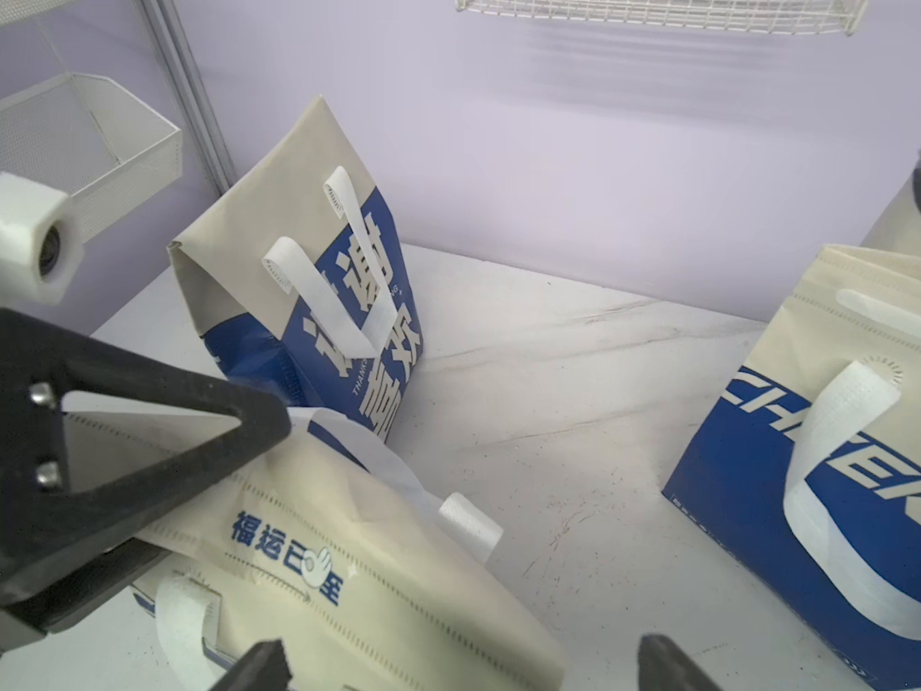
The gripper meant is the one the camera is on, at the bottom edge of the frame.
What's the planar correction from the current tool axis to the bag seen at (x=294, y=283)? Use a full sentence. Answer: To face the bag seen at (x=294, y=283) head-on, the hand should translate 12 centimetres left and 1 centimetre up.
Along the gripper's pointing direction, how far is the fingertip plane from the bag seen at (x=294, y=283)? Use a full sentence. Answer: The gripper's remaining advance to be level with the bag seen at (x=294, y=283) is 26 centimetres.
